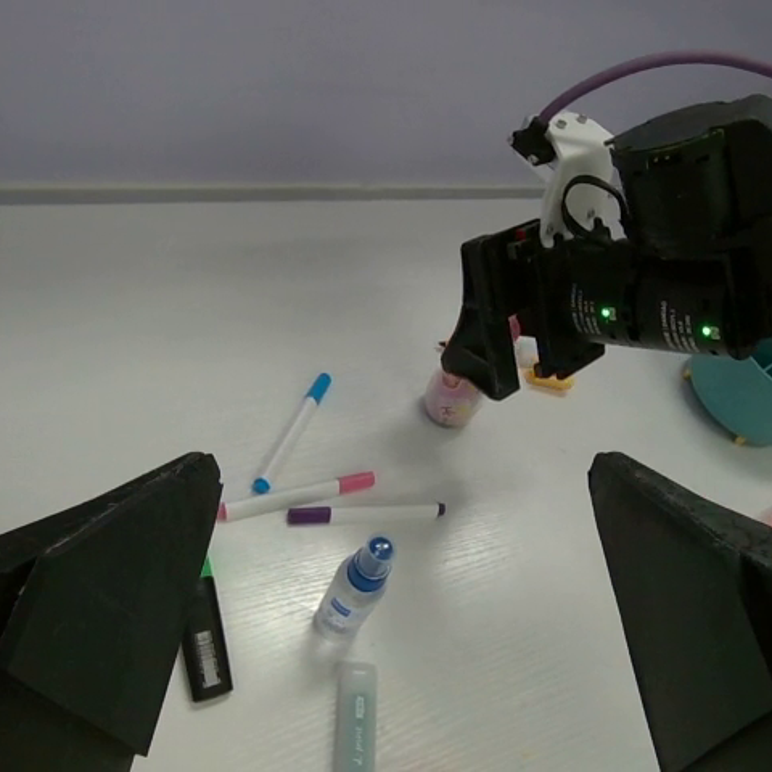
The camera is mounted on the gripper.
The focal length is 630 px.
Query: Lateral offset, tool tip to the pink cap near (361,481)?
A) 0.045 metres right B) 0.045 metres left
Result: B
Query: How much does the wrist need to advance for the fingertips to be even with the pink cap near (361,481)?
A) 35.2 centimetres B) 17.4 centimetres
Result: B
